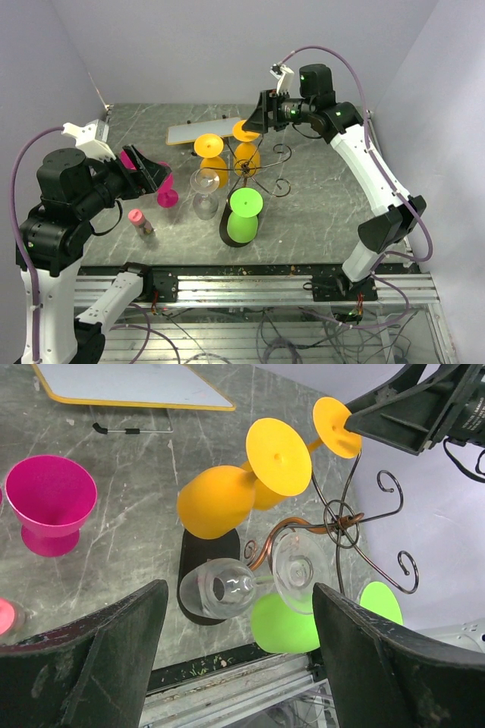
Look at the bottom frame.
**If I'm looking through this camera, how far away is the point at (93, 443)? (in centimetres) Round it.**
Around 52 cm.

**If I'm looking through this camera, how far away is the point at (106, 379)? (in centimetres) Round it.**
Around 45 cm.

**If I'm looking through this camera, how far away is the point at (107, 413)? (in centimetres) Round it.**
Around 54 cm.

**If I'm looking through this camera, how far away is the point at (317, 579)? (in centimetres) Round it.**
Around 26 cm.

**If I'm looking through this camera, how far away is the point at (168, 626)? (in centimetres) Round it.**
Around 51 cm.

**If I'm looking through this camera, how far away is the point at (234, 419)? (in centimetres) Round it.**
Around 72 cm.

